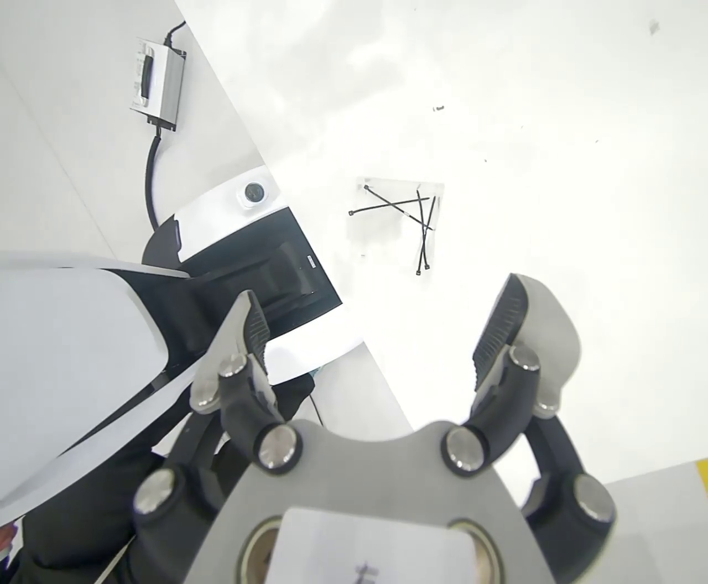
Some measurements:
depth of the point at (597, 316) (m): 0.29
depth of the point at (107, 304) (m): 0.26
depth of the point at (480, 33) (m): 0.25
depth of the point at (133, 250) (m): 1.10
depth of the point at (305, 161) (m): 0.30
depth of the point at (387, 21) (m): 0.26
